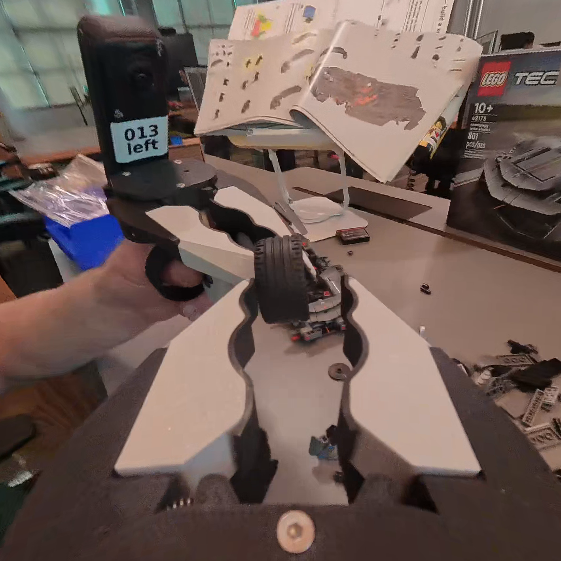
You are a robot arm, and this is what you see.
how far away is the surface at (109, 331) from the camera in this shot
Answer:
32.5 centimetres
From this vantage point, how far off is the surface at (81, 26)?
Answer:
18.8 centimetres
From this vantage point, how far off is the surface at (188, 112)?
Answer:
448.5 centimetres
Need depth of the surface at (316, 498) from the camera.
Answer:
23.3 centimetres
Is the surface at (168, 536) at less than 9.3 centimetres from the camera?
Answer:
yes
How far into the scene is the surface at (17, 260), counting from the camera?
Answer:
125.8 centimetres
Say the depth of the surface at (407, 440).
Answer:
6.3 centimetres
